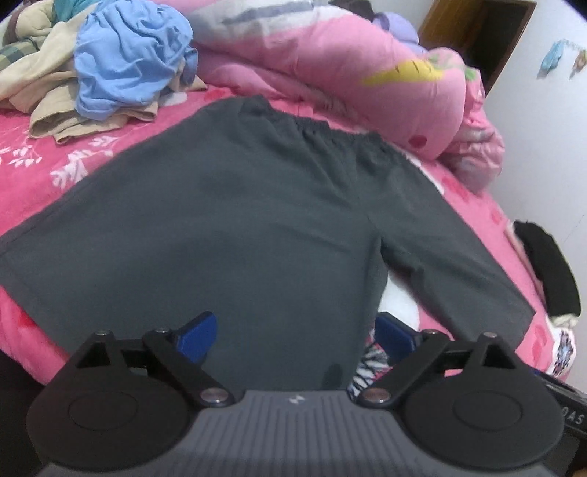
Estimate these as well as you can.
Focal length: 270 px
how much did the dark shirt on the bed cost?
can't tell its price from a photo
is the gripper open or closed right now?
it's open, with the two jaws spread apart.
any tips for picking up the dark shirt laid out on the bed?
pinch an edge and lift gently
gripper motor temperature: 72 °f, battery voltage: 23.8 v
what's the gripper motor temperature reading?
the gripper motor is at 72 °f.
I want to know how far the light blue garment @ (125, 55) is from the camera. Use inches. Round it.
10
